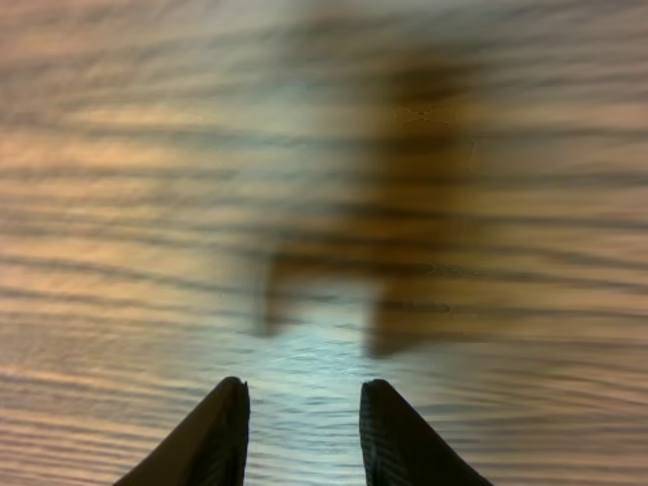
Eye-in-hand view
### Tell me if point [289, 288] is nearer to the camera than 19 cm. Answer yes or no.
Yes.

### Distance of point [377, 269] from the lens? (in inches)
3.9 in.

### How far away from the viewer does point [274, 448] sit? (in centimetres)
12.1 cm.

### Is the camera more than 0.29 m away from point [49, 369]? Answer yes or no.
No.

